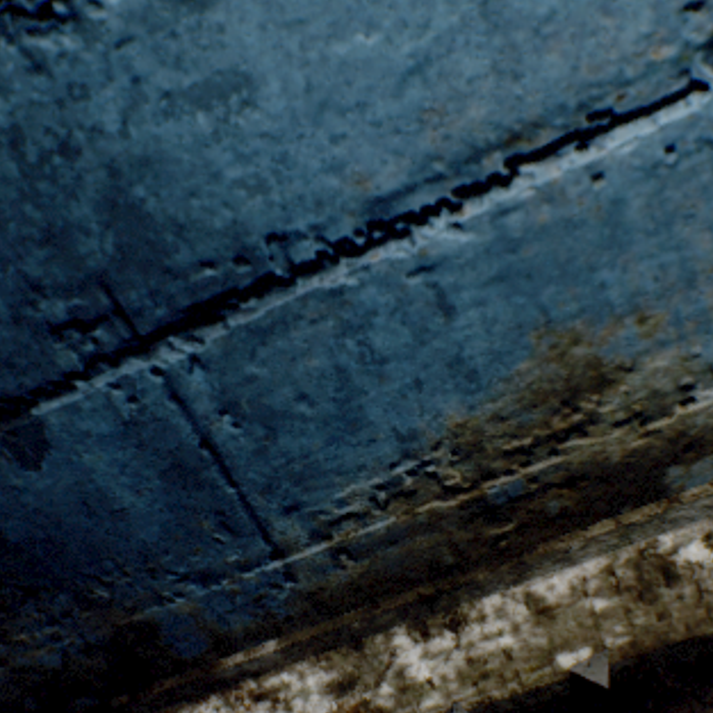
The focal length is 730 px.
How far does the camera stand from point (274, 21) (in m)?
0.67

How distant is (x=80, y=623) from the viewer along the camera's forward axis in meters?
0.94

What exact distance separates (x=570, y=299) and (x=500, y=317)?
7 centimetres

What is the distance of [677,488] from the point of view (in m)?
0.87

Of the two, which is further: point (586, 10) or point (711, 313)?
point (711, 313)

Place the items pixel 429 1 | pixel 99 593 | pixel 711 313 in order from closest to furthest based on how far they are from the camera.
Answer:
1. pixel 429 1
2. pixel 711 313
3. pixel 99 593

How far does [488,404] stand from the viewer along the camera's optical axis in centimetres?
82

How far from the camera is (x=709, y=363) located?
810mm

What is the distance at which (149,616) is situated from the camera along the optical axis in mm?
936

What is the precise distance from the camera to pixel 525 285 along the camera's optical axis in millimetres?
770

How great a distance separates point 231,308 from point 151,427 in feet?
0.57

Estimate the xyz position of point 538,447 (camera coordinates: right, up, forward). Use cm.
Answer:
(21, -11, 85)

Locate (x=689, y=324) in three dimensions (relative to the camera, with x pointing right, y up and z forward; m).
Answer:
(0.35, 0.03, 0.79)

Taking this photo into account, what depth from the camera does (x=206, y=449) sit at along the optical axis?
84cm

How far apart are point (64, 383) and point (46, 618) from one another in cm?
36

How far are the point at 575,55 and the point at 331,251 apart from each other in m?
0.28

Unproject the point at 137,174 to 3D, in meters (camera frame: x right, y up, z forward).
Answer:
(-0.21, 0.17, 0.72)

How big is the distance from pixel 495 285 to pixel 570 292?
8 centimetres

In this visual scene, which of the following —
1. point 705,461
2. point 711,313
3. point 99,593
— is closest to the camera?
point 711,313

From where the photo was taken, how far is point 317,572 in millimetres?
913

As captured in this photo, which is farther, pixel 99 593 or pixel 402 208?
pixel 99 593

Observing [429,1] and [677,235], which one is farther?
[677,235]

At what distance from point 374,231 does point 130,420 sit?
34 centimetres
